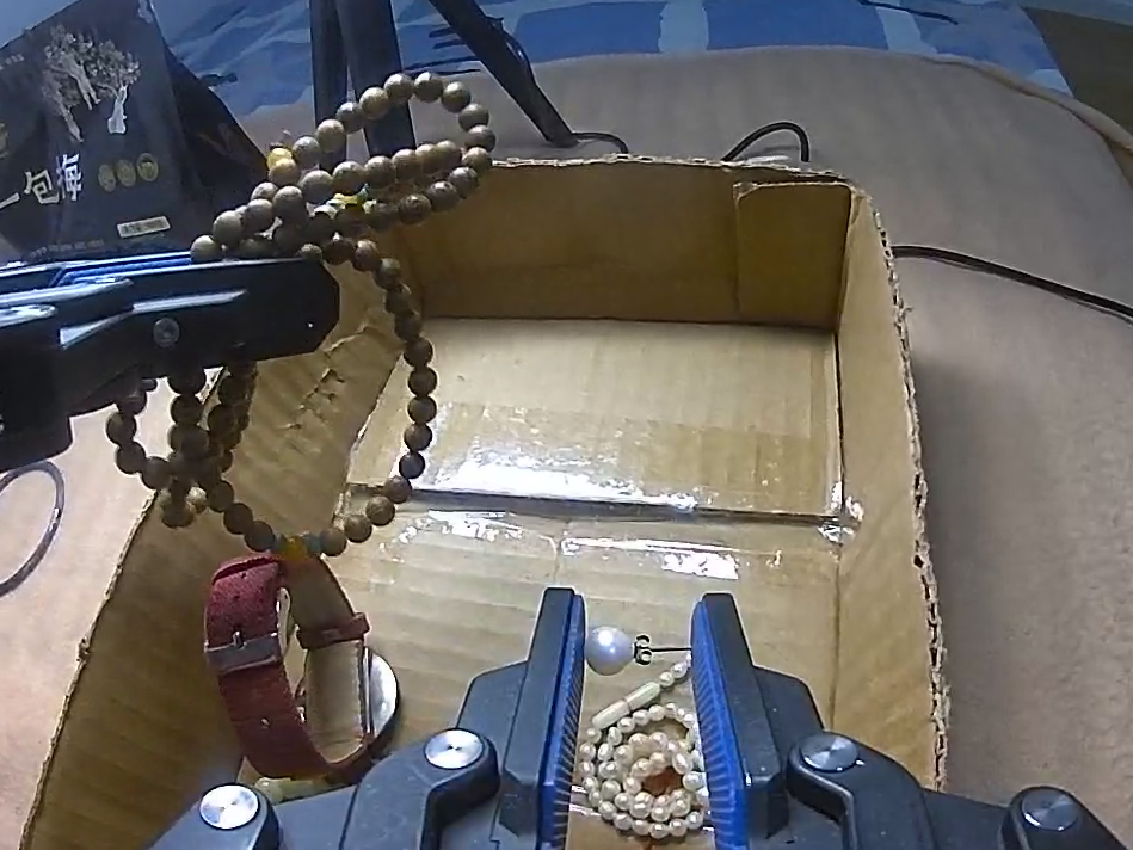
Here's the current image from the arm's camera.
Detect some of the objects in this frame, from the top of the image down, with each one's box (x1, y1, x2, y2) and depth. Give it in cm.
1. red strap watch: [204, 555, 386, 780], 14.0 cm
2. white pearl necklace: [579, 659, 709, 840], 16.0 cm

